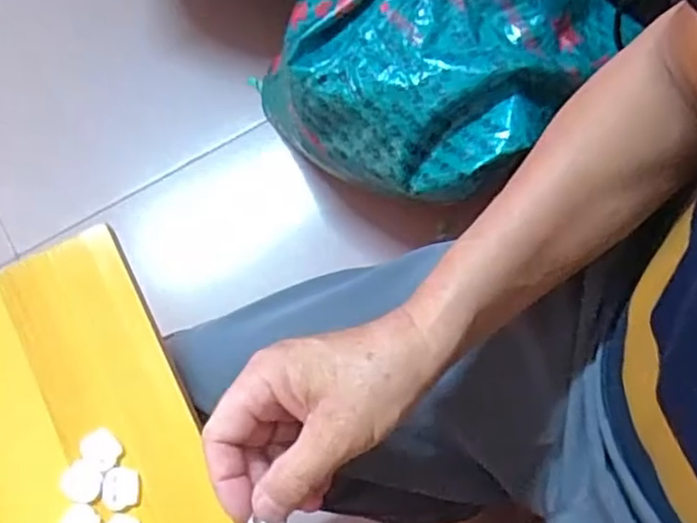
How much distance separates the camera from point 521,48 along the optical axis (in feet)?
2.268

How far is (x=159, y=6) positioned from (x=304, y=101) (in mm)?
353

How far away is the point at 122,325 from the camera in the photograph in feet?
1.343

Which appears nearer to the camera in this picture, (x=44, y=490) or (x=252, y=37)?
(x=44, y=490)

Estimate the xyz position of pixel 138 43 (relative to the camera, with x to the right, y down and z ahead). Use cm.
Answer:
(-30.8, -32.1, 98.9)

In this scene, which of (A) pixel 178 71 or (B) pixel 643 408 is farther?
(A) pixel 178 71

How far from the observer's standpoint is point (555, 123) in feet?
1.252

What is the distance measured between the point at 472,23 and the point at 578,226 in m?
0.412

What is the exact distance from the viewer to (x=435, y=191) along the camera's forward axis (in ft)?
2.401

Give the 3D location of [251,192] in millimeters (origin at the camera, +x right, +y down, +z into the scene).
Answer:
(-149, -106, 1034)

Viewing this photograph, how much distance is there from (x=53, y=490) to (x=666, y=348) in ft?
1.141

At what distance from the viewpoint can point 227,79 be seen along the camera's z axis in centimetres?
101.7

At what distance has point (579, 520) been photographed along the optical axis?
471 millimetres

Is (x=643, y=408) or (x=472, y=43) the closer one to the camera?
(x=643, y=408)

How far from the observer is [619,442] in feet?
1.455

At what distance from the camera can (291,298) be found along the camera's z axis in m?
0.478

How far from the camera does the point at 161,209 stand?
39.77 inches

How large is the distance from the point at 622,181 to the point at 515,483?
0.256m

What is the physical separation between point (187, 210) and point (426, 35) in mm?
487

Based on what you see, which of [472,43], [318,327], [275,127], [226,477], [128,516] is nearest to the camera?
[226,477]

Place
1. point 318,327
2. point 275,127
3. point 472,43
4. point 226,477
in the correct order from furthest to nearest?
point 275,127 > point 472,43 > point 318,327 > point 226,477

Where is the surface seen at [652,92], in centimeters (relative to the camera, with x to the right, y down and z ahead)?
(16.6, -9.3, 36.4)

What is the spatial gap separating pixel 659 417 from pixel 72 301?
350 mm
